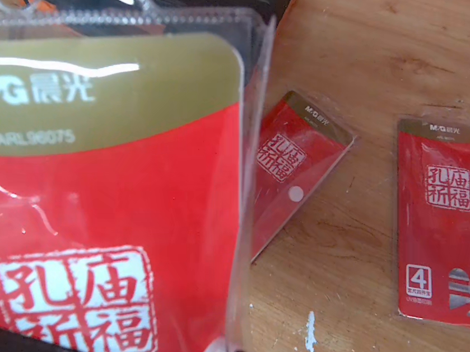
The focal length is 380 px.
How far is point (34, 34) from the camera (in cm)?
6.7
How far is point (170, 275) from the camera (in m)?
0.093
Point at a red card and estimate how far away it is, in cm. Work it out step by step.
Location: (451, 262)
Edge pixels: (453, 123), (455, 324)
Span in pixels = sqrt((455 - 453)**2 + (324 - 123)**2) = 201 px
Actual span ~ 16.4 cm
Distance = focal length * actual span / span in pixels = 380 * 16.4 / 201 = 31.0 cm
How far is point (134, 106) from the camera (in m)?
0.074
